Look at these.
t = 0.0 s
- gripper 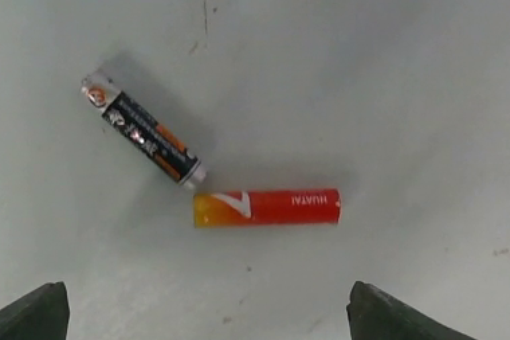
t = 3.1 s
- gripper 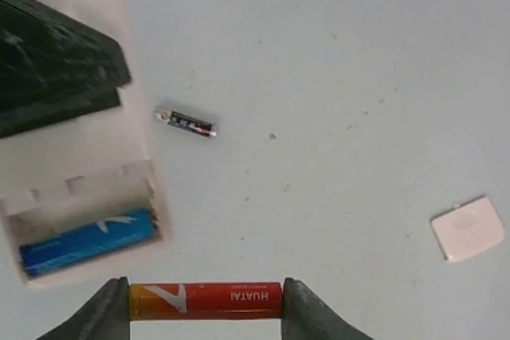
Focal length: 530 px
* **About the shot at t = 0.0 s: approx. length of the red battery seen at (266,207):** 1.7 inches
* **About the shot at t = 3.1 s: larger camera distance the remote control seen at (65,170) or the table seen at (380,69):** the table
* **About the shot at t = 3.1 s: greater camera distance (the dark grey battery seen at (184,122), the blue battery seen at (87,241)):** the dark grey battery
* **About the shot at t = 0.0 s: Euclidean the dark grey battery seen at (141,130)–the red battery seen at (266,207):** 1.6 inches
